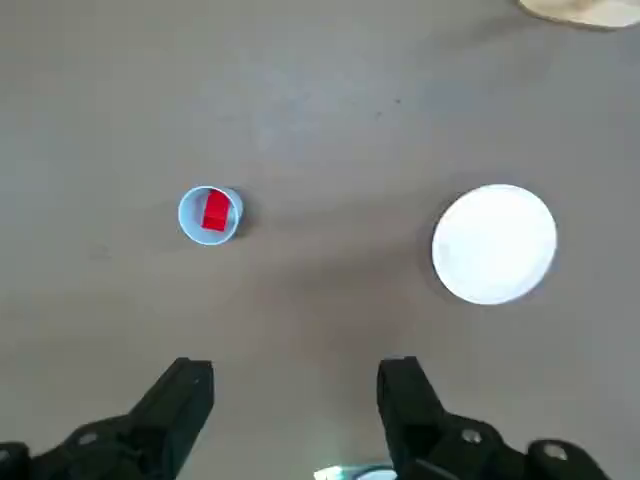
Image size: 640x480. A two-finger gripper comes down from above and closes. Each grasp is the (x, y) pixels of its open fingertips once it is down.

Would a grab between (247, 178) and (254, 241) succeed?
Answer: No

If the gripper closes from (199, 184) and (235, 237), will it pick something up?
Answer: Yes

